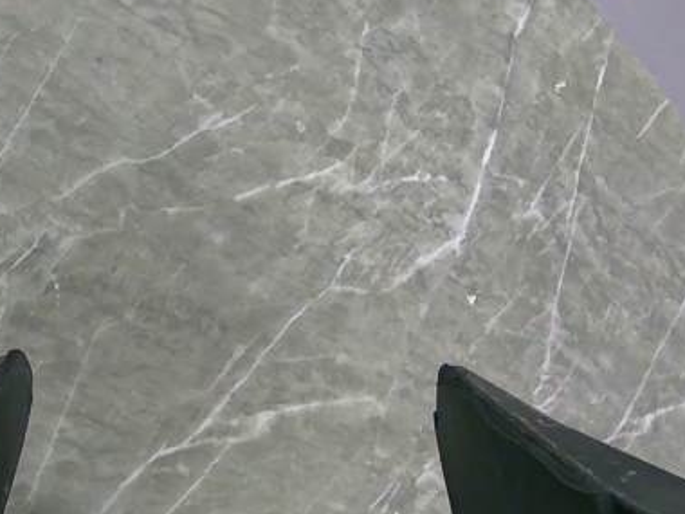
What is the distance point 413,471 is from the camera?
0.471 m

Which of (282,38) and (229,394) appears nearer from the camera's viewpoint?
(229,394)

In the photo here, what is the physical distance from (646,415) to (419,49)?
1.211ft

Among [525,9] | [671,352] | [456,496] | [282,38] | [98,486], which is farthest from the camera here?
[671,352]

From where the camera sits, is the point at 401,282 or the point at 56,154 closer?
the point at 56,154

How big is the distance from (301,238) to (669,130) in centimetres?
41.7

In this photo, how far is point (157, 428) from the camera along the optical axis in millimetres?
368

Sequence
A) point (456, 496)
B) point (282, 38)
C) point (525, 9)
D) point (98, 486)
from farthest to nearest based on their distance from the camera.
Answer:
point (525, 9), point (282, 38), point (98, 486), point (456, 496)

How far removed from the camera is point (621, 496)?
0.081m

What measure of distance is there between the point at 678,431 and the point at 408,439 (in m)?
0.316

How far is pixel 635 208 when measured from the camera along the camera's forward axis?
641 mm

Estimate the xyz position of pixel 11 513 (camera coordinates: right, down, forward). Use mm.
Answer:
(-160, 124, 320)

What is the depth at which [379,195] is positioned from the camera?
0.472 m

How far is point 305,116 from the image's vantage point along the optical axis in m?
0.442

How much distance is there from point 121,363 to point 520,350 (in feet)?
1.008

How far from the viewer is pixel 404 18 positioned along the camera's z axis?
0.498 m

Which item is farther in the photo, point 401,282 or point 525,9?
point 525,9

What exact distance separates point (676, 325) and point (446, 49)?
0.340 m

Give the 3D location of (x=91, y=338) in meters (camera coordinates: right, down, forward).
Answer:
(-0.130, 0.042, 0.350)

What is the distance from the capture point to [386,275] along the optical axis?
471mm

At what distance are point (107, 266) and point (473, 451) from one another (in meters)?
0.277

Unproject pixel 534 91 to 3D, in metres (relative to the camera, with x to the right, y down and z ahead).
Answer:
(0.146, -0.128, 0.573)

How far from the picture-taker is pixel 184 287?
384mm
